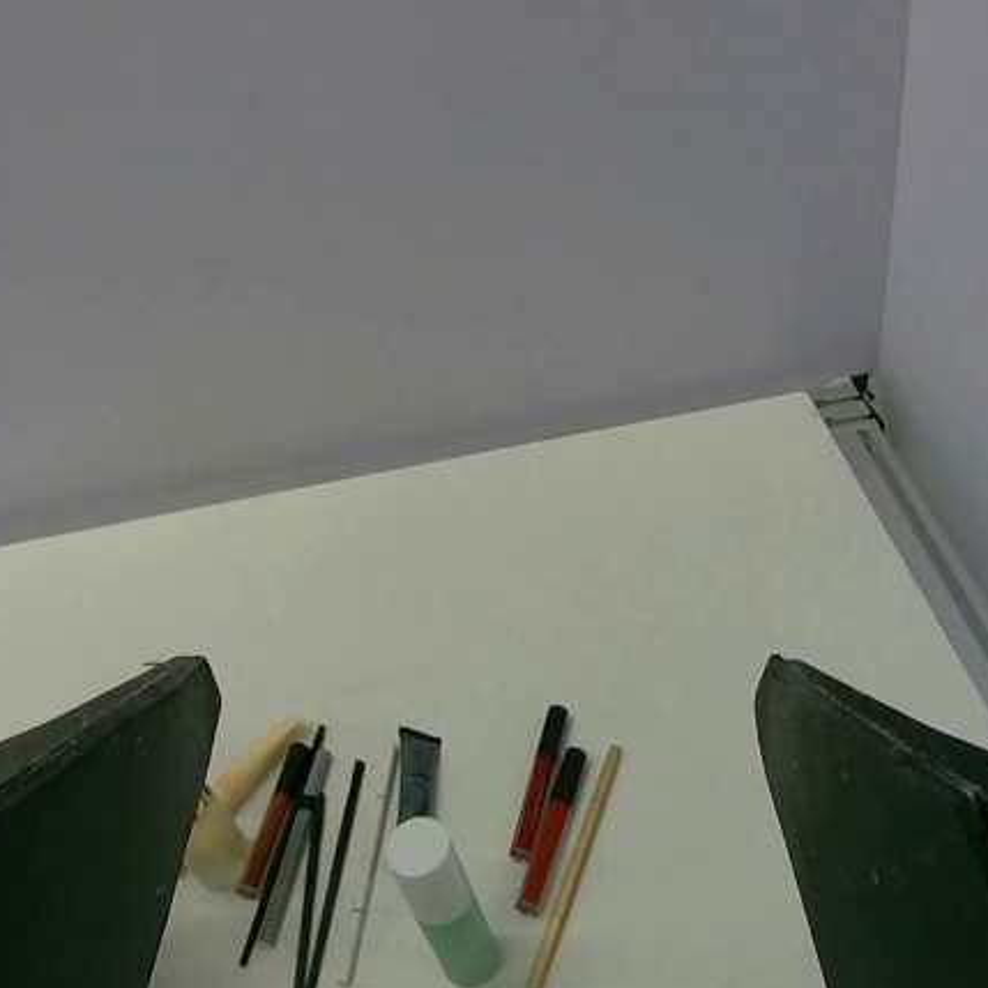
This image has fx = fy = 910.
| remaining stroke from the gripper tips to the white-capped green bottle at pixel (424, 862) | 7.3 centimeters |
| camera depth of the pink-red lip gloss tube at pixel (551, 738) | 55.7 centimeters |
| lateral correction for the white-capped green bottle at pixel (424, 862) | left |
| gripper lateral delta to the pink-red lip gloss tube at pixel (551, 738) | right 4.2 centimeters |
